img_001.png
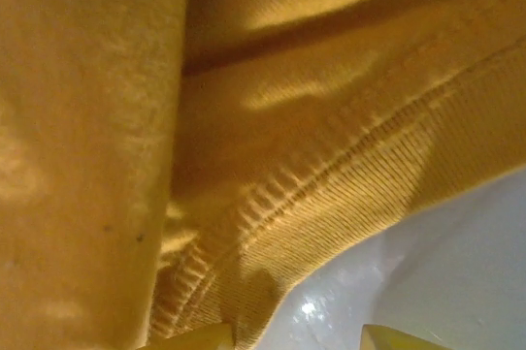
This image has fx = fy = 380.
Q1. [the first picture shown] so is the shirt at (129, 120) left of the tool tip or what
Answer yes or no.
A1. Yes.

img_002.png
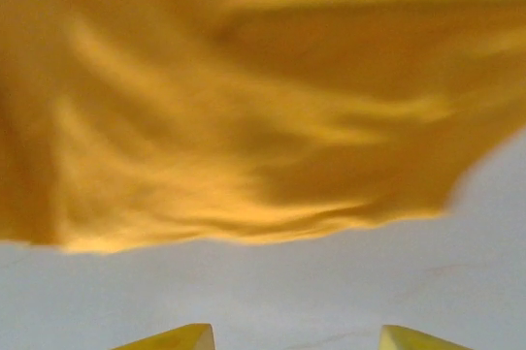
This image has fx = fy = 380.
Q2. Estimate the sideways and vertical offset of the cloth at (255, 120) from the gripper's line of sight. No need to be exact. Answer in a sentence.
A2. The in-plane displacement between the gripper axis and the cloth at (255, 120) amounts to 2 cm left and 3 cm up.

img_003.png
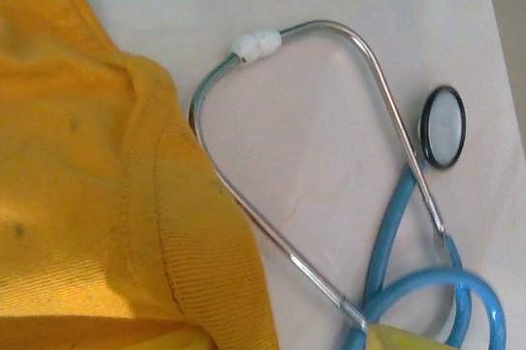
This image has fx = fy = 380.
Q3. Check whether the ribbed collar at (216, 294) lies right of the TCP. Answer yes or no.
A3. No.

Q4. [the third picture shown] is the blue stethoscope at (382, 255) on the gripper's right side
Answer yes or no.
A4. Yes.

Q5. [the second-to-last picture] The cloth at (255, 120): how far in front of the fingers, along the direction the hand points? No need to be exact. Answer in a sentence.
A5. The gripper's remaining advance to be level with the cloth at (255, 120) is 8 cm.

